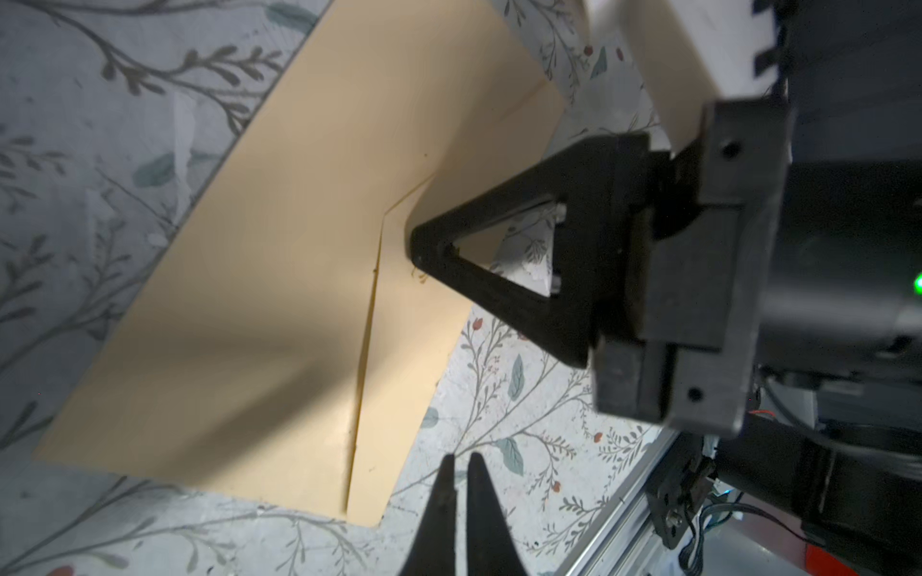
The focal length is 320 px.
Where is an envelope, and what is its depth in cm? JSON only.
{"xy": [257, 387], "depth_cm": 11.5}
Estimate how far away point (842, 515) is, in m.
0.214
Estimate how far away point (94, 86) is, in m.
0.091
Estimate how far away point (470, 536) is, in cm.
6.7
